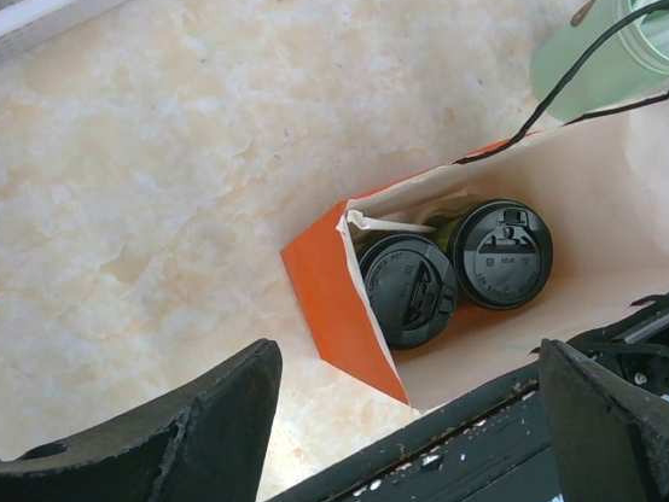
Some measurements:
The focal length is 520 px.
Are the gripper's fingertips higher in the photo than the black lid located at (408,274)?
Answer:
No.
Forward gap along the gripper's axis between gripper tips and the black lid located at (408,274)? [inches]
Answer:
6.7 in more.
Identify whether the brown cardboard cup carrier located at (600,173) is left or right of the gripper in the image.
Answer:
Right.
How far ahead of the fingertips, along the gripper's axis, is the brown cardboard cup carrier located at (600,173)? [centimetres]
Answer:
Approximately 21.5 cm.
